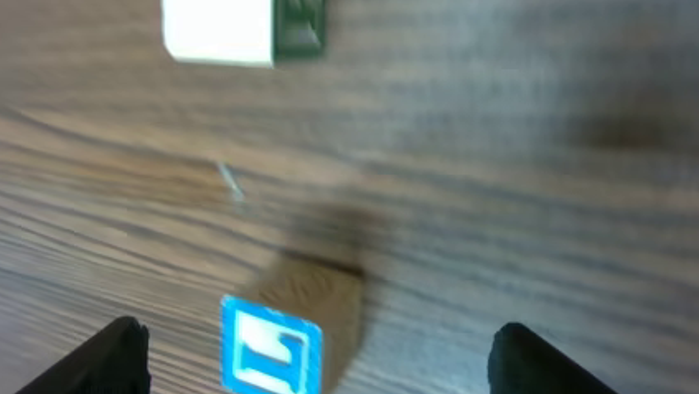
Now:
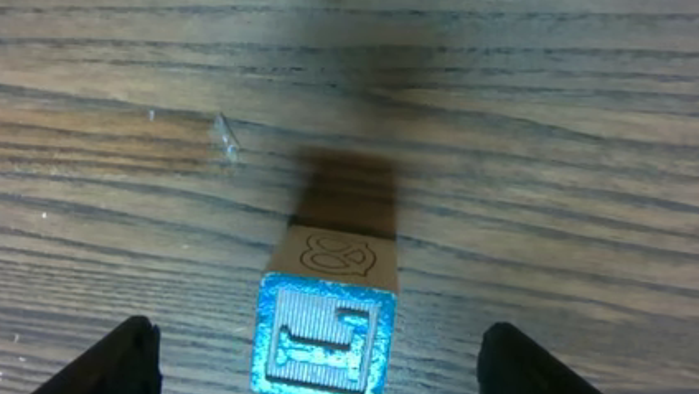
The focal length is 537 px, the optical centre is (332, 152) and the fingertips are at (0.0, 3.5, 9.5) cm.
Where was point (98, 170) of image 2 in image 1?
[150, 203]
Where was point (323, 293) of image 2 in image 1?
[269, 320]
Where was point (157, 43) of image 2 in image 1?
[183, 109]
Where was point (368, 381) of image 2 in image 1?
out of view
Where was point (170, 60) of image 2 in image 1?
[191, 122]
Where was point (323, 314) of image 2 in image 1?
[270, 336]
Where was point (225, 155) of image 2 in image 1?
[231, 196]
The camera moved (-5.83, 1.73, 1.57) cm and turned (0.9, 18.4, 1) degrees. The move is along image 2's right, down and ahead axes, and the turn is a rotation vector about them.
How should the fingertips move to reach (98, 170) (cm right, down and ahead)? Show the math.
In image 1: (150, 203)
Lens distortion: small
With the camera's turn undone = (150, 203) rotated by (-0.9, -18.4, -1) degrees = (-74, 227)
Parallax in x = -74 - 98 = -172 px
Pixels from centre = -74 - 332 = -406 px
Depth = (focal length * move right - pixels from centre * move ahead) / parallax = (537 * (-5.83) - (-406) * 1.57) / (-172) = (-3130.71 - (-637.42)) / (-172) = -2493.29 / (-172) = 14.5 cm
Right of the camera = (x - centre x) * depth / focal length = (98 - 332) * 14.5 / 537 = -6.3 cm
Down from the camera = (y - centre y) * depth / focal length = (170 - 152) * 14.5 / 537 = 0.5 cm
From the fingertips = (right, down, depth) - fingertips = (-6.3, 0.5, 14.5) - (0.0, 3.5, 9.5) = (-6.3, -3.0, 5.0) cm
Would closing now pinch that exact spot? no
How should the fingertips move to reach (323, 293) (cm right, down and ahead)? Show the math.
In image 1: (269, 320)
Lens distortion: small
With the camera's turn undone = (269, 320) rotated by (-0.9, -18.4, -1) degrees = (83, 349)
Parallax in x = 83 - 323 = -240 px
Pixels from centre = 83 - 332 = -249 px
Depth = (focal length * move right - pixels from centre * move ahead) / parallax = (537 * (-5.83) - (-249) * 1.57) / (-240) = (-3130.71 - (-390.93)) / (-240) = -2739.78 / (-240) = 11.4 cm
Right of the camera = (x - centre x) * depth / focal length = (323 - 332) * 11.4 / 537 = -0.2 cm
Down from the camera = (y - centre y) * depth / focal length = (293 - 152) * 11.4 / 537 = 3.0 cm
From the fingertips = (right, down, depth) - fingertips = (-0.2, 3.0, 11.4) - (0.0, 3.5, 9.5) = (-0.2, -0.5, 1.9) cm
Would closing now pinch that exact spot? no
